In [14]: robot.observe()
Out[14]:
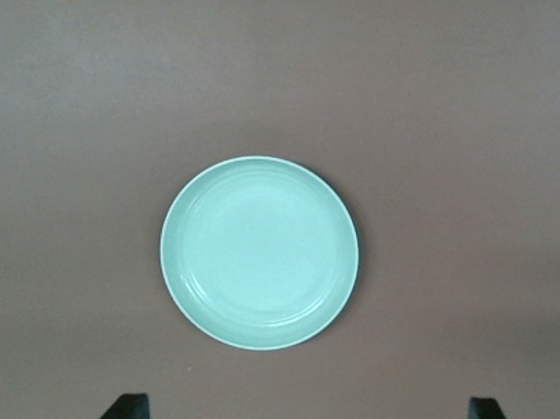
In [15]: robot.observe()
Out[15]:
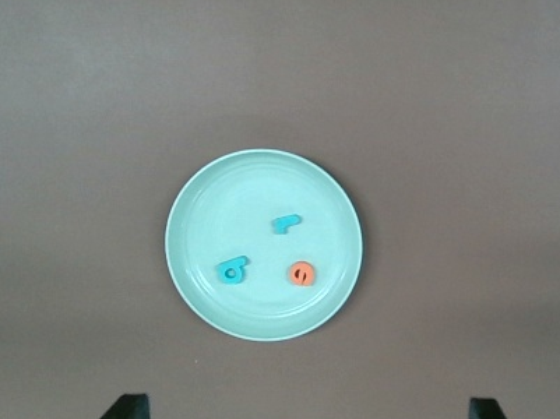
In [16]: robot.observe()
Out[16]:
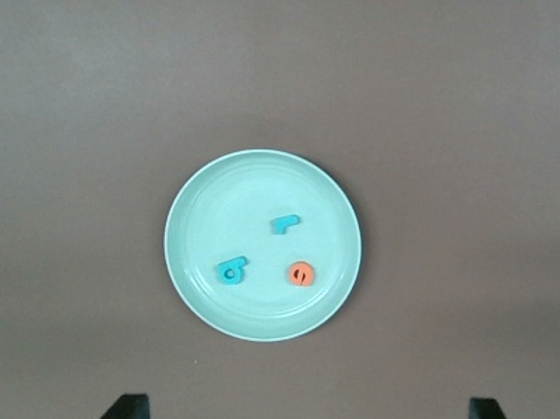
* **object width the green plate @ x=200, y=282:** 20cm
